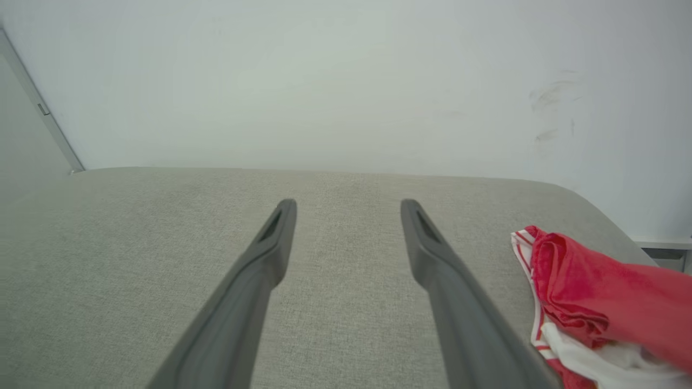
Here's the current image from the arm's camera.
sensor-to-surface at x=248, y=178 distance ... 50.3 cm.
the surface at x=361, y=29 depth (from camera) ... 55.0 cm.
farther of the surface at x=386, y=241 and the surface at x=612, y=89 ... The surface at x=612, y=89.
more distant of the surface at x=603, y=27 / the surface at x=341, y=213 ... The surface at x=603, y=27.
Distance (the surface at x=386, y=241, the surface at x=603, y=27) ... 60.6 cm.
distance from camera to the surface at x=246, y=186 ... 47.3 cm.
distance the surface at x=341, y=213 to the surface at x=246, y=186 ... 19.7 cm.
